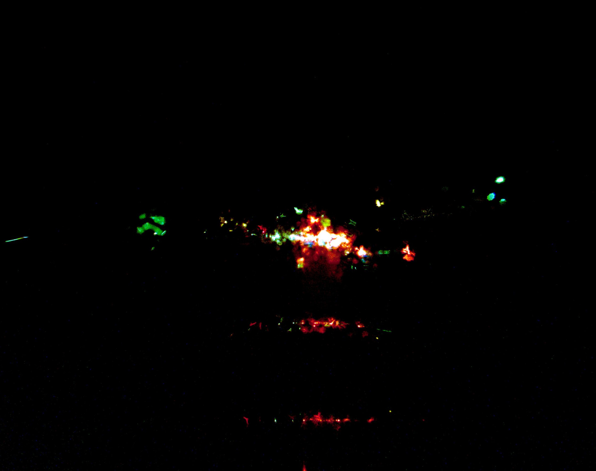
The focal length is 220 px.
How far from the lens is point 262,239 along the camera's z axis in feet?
141

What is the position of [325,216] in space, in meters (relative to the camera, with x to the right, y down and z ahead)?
(7.75, -5.82, 73.20)

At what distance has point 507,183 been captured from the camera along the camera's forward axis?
12900 millimetres

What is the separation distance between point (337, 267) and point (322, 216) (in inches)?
2497

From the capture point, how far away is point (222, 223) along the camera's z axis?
6637cm

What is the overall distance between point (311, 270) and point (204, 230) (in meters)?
48.4

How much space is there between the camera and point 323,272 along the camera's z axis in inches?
352

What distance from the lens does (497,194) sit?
44.0 feet

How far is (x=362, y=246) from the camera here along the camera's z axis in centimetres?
685

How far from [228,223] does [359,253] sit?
69.6 meters

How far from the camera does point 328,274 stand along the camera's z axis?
8500 mm

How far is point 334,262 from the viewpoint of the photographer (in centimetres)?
1177

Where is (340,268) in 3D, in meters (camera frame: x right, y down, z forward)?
(1.70, 1.51, 9.91)

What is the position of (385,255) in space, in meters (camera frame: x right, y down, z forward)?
(2.53, 0.64, 6.77)

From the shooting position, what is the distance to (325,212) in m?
73.1
